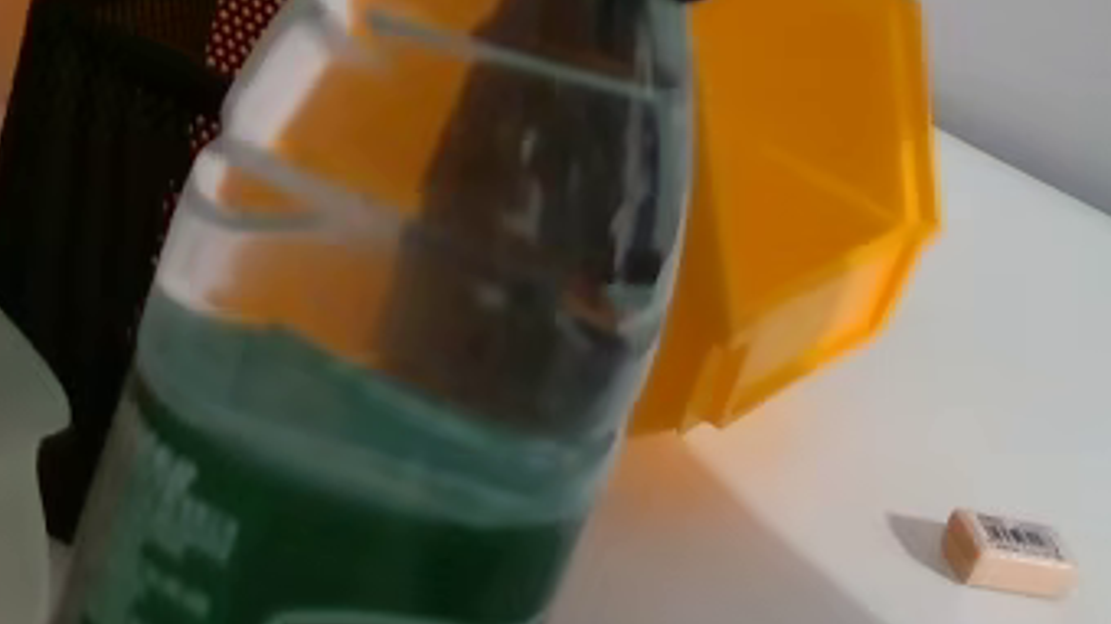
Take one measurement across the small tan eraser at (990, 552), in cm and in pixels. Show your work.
Real size ≈ 3.4 cm
Edge pixels: (946, 544), (1072, 567)
Apparent size = √((1072 - 946)² + (567 - 544)²) = 128 px
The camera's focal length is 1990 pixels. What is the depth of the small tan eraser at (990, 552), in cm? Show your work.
Distance from the camera = focal length × real size / apparent size = 1990 × 3.4 / 128 = 52.9 cm
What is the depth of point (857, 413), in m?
0.596
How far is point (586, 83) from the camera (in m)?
0.215
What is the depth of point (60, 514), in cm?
39.7
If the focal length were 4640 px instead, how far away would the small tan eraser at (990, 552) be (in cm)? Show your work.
Distance from the camera = focal length × real size / apparent size = 4640 × 3.4 / 128 = 123.2 cm
